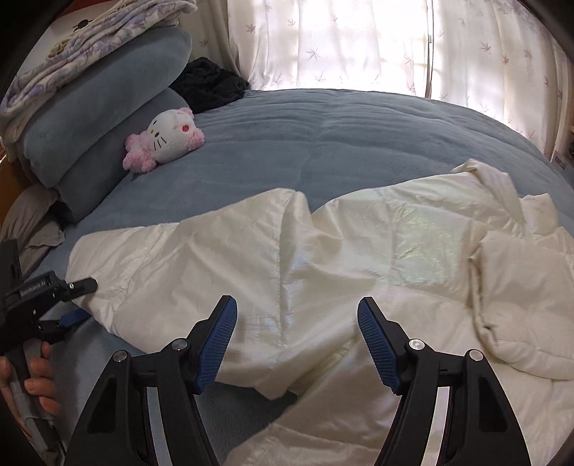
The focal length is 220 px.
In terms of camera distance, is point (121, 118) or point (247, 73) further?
point (247, 73)

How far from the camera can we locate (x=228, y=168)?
1.475ft

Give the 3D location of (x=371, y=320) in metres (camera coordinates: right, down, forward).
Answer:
(0.040, 0.039, 0.097)

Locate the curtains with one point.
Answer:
(358, 39)

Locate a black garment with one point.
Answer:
(210, 84)

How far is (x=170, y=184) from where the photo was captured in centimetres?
45.4

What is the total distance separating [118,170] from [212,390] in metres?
0.753

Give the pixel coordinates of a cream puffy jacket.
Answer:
(394, 258)

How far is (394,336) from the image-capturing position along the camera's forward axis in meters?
0.080

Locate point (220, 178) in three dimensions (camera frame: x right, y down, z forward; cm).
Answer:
(-14.4, -13.0, 42.5)

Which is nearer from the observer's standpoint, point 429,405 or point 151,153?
point 429,405

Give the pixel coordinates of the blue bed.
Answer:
(323, 143)

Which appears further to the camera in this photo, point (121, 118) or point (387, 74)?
point (387, 74)

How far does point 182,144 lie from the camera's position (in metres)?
0.533

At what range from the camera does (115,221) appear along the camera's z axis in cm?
40.9

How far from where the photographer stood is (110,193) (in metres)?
0.525

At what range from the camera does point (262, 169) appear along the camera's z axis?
1.395ft

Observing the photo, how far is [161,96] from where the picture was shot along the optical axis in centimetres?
65.7

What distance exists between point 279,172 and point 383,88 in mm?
1187

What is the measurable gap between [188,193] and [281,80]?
120.9 centimetres

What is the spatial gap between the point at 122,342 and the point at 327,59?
60.35 inches
